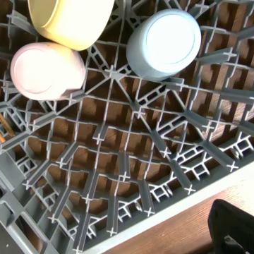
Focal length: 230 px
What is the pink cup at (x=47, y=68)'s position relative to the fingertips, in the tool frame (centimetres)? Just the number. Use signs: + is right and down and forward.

-4.9, -2.8, 16.2

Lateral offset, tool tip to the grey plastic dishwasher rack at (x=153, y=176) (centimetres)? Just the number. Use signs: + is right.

8.9

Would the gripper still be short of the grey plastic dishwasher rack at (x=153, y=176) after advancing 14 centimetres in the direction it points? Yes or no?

Yes

